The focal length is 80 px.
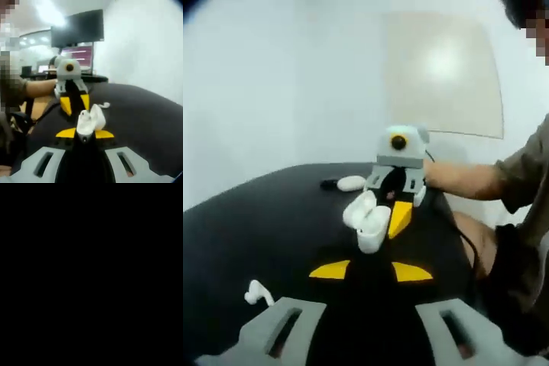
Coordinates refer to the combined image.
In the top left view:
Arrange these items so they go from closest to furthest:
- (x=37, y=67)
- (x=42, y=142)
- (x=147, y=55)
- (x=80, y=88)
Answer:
1. (x=42, y=142)
2. (x=80, y=88)
3. (x=147, y=55)
4. (x=37, y=67)

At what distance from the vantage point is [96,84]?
59.9cm

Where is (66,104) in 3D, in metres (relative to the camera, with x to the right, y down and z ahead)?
(-0.053, 0.027, 0.166)

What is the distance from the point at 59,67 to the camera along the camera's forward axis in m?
0.214

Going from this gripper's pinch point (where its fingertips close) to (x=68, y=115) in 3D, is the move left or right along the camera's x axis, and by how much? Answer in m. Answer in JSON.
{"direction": "left", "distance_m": 0.054}

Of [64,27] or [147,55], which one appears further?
[64,27]

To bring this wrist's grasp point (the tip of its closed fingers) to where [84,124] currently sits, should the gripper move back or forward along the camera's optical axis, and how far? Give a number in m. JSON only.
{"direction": "back", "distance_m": 0.030}

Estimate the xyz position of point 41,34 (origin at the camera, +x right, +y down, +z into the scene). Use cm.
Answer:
(-175.3, -212.4, 196.2)

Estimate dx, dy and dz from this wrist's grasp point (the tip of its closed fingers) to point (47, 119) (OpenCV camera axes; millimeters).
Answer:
(-95, 4, 21)

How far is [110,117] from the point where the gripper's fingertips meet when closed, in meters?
0.068

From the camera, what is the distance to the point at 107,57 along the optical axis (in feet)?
4.409

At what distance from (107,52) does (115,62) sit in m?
0.346

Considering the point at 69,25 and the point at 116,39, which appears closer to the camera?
the point at 69,25

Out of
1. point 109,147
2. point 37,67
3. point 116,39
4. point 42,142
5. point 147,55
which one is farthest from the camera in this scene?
point 37,67

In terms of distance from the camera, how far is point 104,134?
8.6 centimetres

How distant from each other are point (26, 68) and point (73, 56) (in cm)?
178.2

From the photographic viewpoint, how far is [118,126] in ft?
0.483

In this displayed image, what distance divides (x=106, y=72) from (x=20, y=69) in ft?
9.733

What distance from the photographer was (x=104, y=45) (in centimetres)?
142.0

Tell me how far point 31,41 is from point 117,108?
11.200 ft

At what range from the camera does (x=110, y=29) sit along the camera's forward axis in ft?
3.567

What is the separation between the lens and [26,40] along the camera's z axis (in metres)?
1.844

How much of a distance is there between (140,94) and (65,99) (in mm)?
434

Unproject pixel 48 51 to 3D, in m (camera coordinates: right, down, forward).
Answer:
(-1.452, -1.408, 2.254)

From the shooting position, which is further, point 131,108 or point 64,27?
point 64,27

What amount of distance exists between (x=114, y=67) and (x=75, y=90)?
1062 mm

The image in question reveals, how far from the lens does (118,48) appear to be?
3.239 ft
